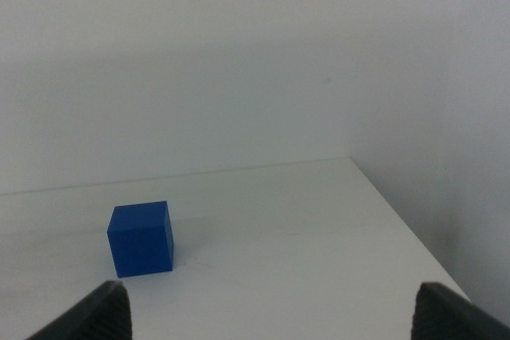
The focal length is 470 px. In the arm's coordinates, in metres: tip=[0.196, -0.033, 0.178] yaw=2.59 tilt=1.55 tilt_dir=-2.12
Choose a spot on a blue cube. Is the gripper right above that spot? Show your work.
Blue cube: pixel (141, 238)
Spot straight below the gripper: below the picture
Offset right in the picture ≈ -0.115 m
Offset up in the picture ≈ 0.285 m
Picture right, in the arm's axes = (cos(yaw), sin(yaw)) = (cos(2.59), sin(2.59)) = (-0.852, 0.524)
Picture up, in the arm's axes = (-sin(yaw), cos(yaw)) = (-0.524, -0.852)
Move = offset right * picture right + offset up * picture up = -0.115 * (-0.852, 0.524) + 0.285 * (-0.524, -0.852) = (-0.051, -0.303) m
New position = tip + move = (0.196, -0.033) + (-0.051, -0.303) = (0.145, -0.336) m
Length of the move = sqrt((-0.051)^2 + (-0.303)^2) = 0.307 m
Lined up (within 0.02 m)? 0.307 >= 0.02, so no
